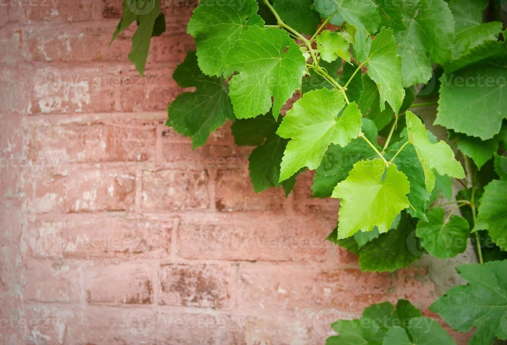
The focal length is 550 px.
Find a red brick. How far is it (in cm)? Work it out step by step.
Position in the image: (254, 237)
Edge pixels: (178, 236), (333, 245)
Size in pixels = sqrt((333 - 178)**2 + (245 - 236)**2) = 155 px
True size ~ 24.9 cm
Distance from the camera = focal length * true size / size in pixels = 550 * 24.9 / 155 = 88.4 cm
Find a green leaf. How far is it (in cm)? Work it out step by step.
Position in the image: (198, 103)
Edge pixels: (194, 52), (202, 144)
Size in pixels = sqrt((202 - 194)**2 + (144 - 52)**2) = 92 px
True size ~ 13.5 cm
Distance from the camera = focal length * true size / size in pixels = 550 * 13.5 / 92 = 80.7 cm
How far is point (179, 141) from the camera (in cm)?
90.2
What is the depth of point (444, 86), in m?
0.79
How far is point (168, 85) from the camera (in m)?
0.91
